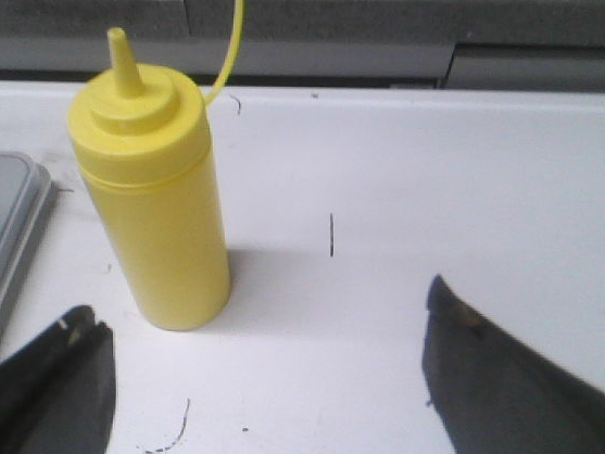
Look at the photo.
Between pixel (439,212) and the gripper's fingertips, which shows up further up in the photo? pixel (439,212)
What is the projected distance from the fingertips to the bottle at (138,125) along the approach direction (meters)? about 0.113 m
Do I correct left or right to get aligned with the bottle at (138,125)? left
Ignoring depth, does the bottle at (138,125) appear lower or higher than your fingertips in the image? higher
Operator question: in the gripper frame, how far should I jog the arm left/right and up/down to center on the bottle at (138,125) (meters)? 0.050 m left, 0.021 m up
